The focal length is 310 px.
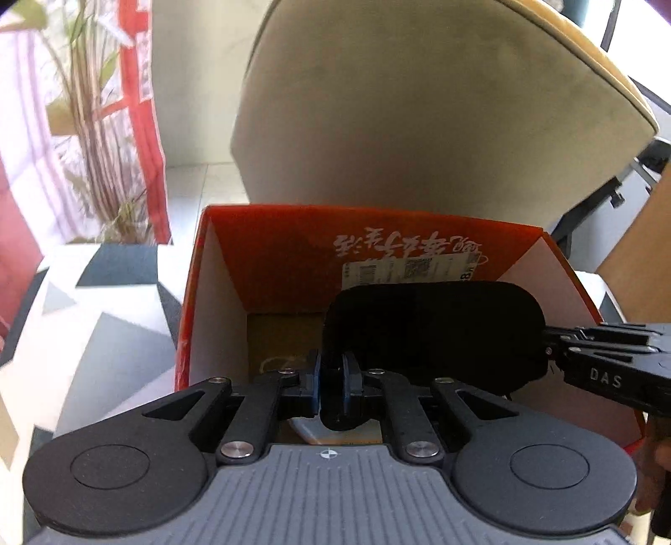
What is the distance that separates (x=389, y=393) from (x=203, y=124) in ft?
4.986

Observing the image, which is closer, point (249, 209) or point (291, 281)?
point (249, 209)

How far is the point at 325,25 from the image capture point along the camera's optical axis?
140 millimetres

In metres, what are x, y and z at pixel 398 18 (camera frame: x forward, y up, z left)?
(0.128, 0.151, -0.038)

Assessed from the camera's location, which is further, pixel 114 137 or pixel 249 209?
pixel 114 137

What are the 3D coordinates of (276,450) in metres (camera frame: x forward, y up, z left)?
(0.059, -0.036, 0.012)

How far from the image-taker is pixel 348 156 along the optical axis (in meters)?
0.239

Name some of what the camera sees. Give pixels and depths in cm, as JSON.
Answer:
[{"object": "black eye mask", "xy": [436, 331], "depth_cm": 17.9}, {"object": "open red box", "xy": [269, 252], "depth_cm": 22.8}]

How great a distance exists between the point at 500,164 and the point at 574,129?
8.0 cm

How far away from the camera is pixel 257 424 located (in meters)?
0.070

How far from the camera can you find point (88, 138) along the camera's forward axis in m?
0.327

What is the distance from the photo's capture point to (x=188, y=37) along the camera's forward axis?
0.890 meters

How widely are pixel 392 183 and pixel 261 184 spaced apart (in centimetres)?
13.8

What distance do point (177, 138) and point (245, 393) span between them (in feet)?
5.111

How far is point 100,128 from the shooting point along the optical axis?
349 mm

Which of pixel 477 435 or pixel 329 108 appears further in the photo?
pixel 329 108

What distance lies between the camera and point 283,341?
0.272m

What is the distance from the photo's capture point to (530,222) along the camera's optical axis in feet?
1.066
